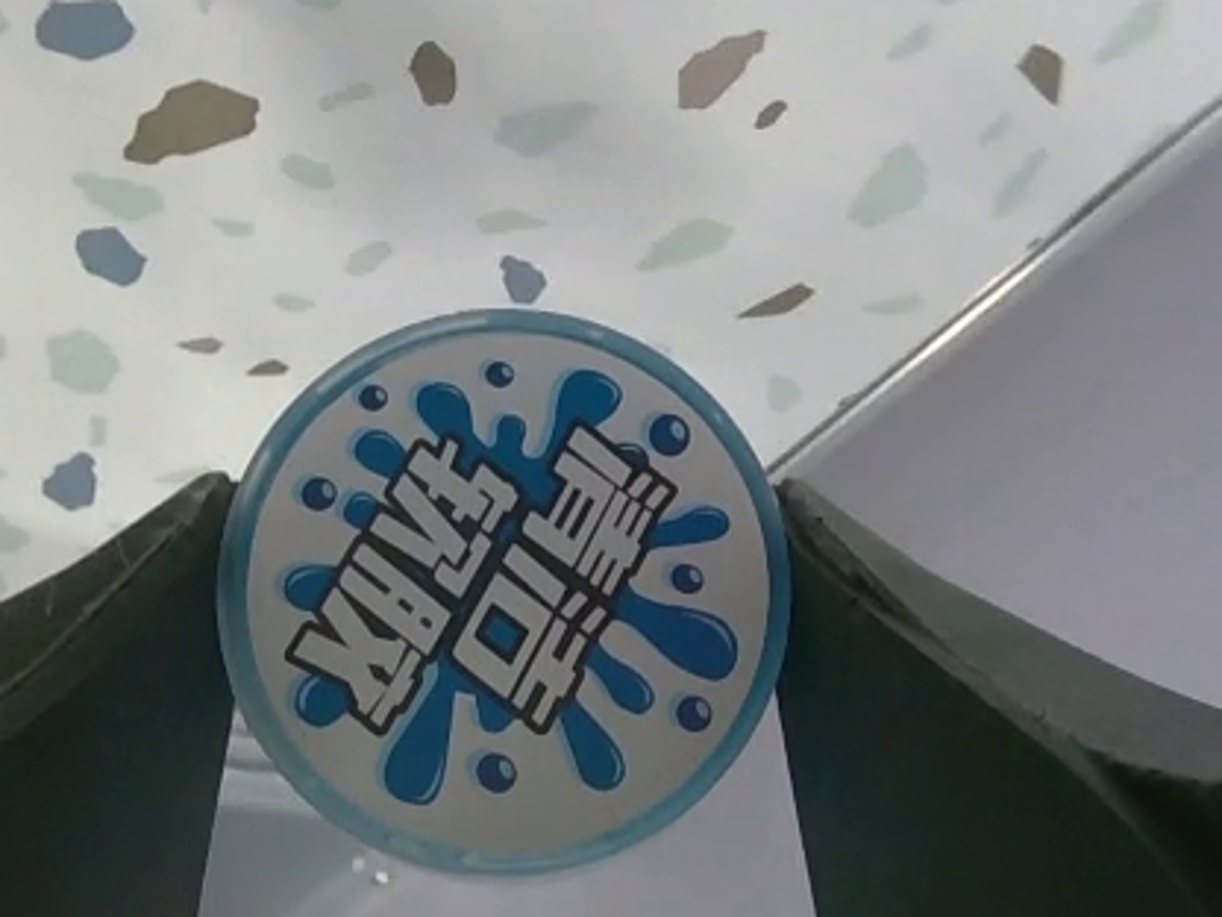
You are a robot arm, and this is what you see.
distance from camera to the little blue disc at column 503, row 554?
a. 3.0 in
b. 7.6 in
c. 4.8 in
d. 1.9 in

c.

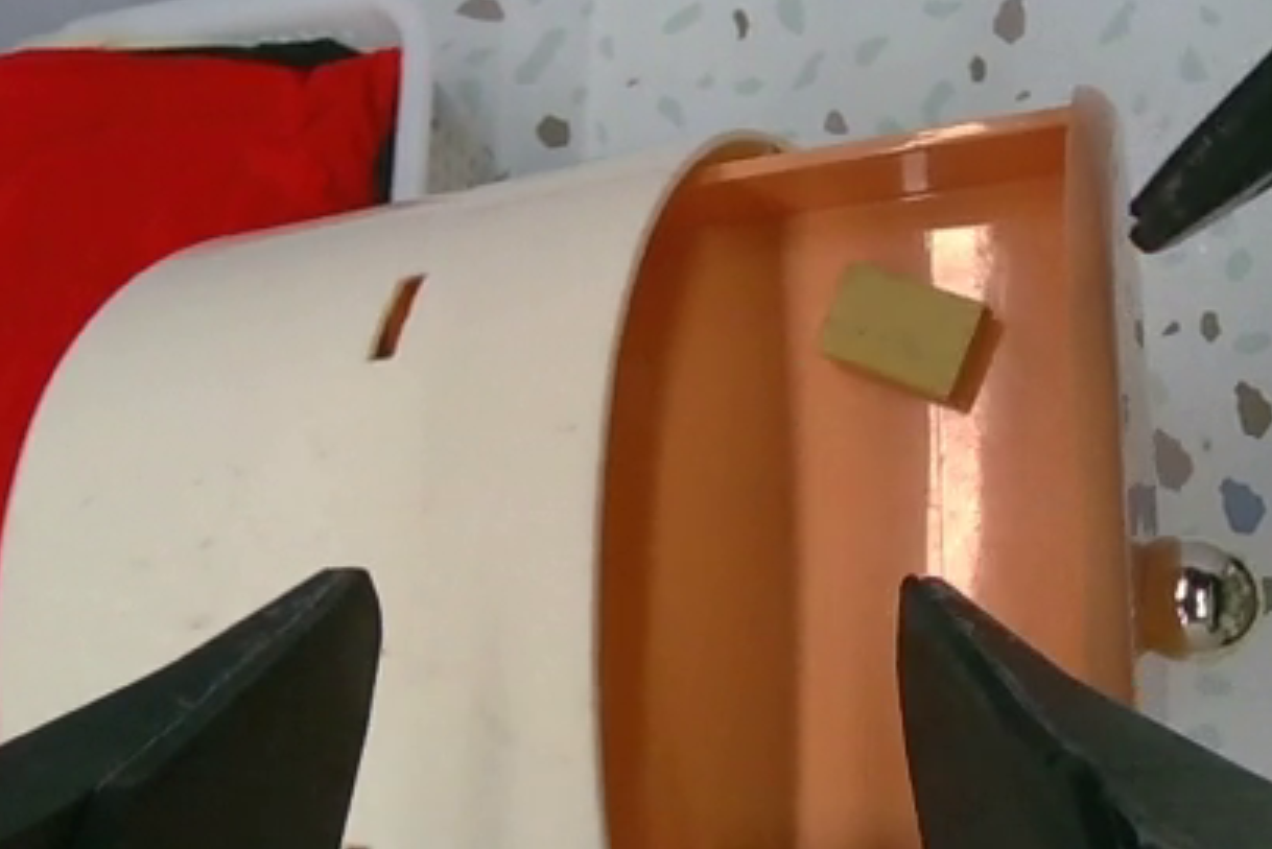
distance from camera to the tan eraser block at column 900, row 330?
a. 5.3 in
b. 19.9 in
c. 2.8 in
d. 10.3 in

d.

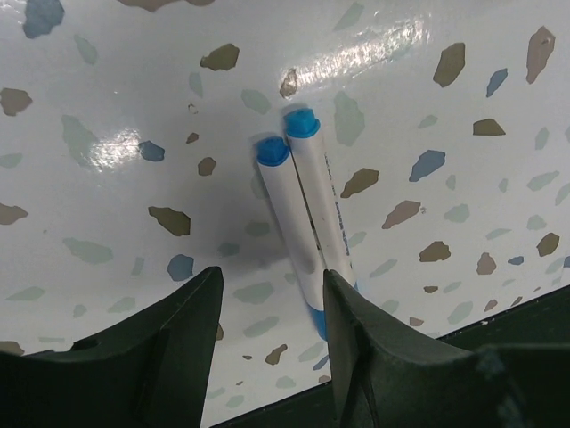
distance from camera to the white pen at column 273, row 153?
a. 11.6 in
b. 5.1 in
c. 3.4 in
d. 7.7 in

b.

